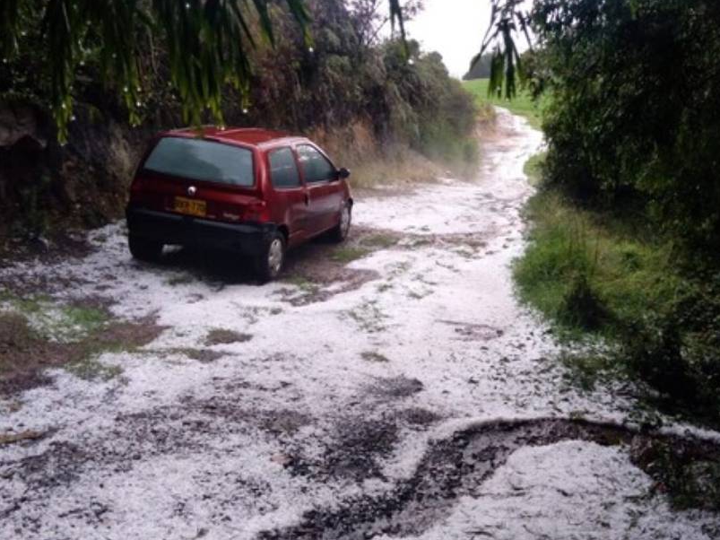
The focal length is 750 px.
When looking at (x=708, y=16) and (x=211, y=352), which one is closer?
(x=708, y=16)

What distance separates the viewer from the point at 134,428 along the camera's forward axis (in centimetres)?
524

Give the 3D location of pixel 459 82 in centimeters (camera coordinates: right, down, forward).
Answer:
(423, -792, 3184)

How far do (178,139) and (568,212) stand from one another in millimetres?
7701

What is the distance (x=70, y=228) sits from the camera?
34.4 feet

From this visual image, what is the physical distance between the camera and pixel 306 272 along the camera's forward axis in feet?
34.6

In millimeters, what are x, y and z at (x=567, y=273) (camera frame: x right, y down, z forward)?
(2806, 42, 10028)

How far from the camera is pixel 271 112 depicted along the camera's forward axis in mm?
17024

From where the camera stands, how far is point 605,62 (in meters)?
5.29

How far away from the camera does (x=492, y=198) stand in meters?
19.9

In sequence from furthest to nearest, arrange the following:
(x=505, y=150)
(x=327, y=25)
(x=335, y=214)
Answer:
(x=505, y=150) > (x=327, y=25) > (x=335, y=214)

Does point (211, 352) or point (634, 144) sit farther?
point (211, 352)

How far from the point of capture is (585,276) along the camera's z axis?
9.27 m

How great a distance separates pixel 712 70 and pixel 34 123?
854cm

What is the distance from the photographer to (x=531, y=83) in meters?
5.70

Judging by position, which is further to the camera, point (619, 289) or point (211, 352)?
point (619, 289)

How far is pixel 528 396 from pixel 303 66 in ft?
46.5

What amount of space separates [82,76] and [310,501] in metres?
8.60

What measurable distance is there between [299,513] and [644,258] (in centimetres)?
748

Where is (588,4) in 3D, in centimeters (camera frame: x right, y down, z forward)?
(158, -183, 514)

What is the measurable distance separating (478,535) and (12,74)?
347 inches

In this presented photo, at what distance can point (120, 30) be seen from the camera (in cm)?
302

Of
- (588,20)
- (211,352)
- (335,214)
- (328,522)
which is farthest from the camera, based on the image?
(335,214)
